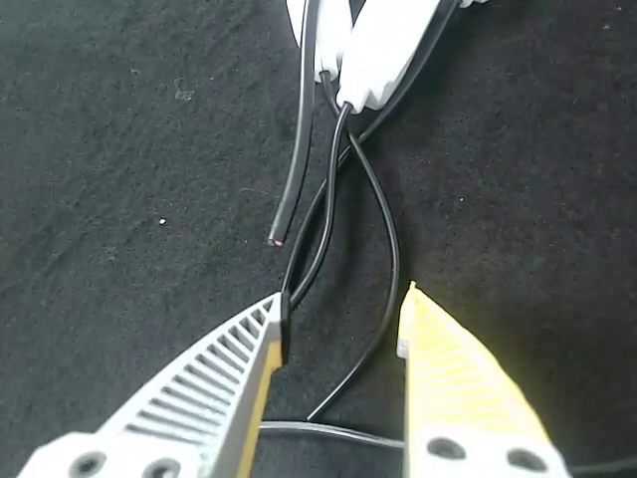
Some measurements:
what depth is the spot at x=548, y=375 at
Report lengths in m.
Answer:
0.134 m
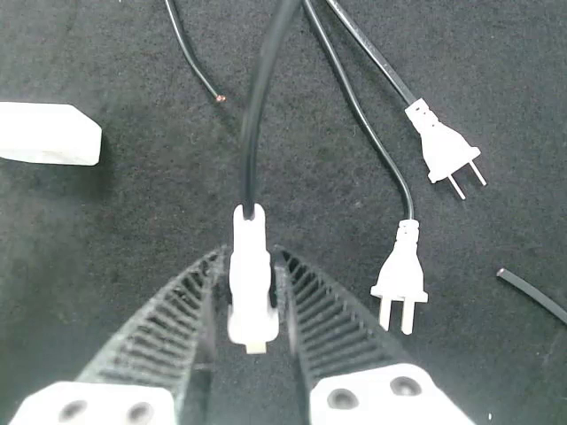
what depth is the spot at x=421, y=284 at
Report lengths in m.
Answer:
0.180 m
